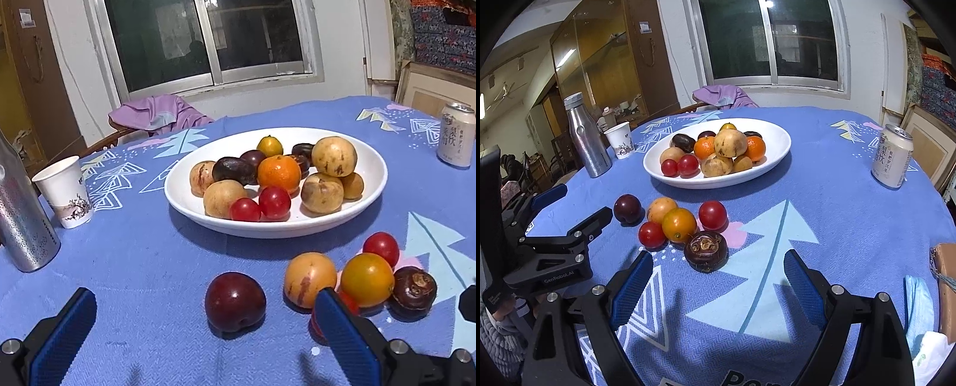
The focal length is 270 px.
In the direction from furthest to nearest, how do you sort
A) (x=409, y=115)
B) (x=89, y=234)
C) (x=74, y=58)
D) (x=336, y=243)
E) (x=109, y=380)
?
1. (x=74, y=58)
2. (x=409, y=115)
3. (x=89, y=234)
4. (x=336, y=243)
5. (x=109, y=380)

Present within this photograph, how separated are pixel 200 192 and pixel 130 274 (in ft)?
0.417

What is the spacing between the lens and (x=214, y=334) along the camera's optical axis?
0.168 metres

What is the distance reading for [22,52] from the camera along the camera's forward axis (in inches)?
29.65

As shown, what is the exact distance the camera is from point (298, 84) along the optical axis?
54.53 inches

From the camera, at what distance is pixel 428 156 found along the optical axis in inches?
13.99

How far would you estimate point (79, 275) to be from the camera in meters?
0.232

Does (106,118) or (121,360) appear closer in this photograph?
(121,360)

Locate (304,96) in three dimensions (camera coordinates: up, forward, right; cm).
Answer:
(54.5, 141.5, 38.5)

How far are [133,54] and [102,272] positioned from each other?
4.845ft

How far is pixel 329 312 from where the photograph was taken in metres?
0.099

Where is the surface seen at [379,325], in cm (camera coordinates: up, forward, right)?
(-8.8, 15.1, 10.2)

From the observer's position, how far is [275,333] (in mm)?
162

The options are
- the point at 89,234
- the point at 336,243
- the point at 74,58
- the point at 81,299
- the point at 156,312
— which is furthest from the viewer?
the point at 74,58

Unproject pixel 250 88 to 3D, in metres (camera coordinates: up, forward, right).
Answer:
(0.560, 1.370, 0.075)

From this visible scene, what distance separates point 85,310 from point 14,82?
1.196m

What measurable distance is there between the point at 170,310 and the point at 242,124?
447mm

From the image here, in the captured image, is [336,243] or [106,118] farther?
[106,118]

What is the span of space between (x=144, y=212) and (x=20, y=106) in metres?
1.001

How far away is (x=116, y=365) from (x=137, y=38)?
159.9 centimetres

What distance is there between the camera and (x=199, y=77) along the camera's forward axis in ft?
4.656

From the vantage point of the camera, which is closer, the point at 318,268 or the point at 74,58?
the point at 318,268

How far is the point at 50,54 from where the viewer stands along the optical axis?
0.995m
